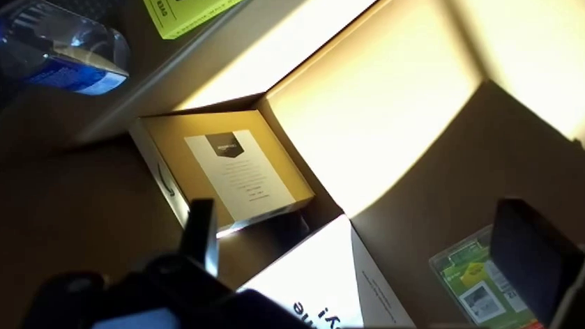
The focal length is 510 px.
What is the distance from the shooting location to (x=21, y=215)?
47.8 cm

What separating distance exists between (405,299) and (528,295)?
0.577m

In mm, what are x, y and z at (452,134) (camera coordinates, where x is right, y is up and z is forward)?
(201, 37, 658)

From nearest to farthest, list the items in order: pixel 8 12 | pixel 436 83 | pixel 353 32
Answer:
pixel 8 12 → pixel 436 83 → pixel 353 32

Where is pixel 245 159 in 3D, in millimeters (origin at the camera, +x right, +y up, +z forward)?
(-63, 7, 683)

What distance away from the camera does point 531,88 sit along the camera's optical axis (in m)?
0.634

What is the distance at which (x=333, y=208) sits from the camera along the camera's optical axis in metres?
0.727

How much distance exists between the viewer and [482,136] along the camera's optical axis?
2.119 ft

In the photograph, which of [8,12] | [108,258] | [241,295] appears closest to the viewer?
[241,295]

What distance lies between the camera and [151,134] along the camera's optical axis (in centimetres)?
59.1

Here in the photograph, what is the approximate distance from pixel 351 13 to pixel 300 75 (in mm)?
114

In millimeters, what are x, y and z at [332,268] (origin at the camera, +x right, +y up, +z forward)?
(51, -132, 655)

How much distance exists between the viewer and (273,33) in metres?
0.618

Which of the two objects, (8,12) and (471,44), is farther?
(471,44)

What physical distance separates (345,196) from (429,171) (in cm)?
11.9

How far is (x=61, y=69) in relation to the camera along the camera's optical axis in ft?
1.466

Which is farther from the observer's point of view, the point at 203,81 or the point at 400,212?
the point at 400,212

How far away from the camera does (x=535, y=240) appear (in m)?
0.141

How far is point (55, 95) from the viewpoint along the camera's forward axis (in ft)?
1.881

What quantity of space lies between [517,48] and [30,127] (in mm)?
593

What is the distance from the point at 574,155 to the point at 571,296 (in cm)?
58.7

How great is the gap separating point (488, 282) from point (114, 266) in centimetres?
43.6

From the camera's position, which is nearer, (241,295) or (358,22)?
(241,295)
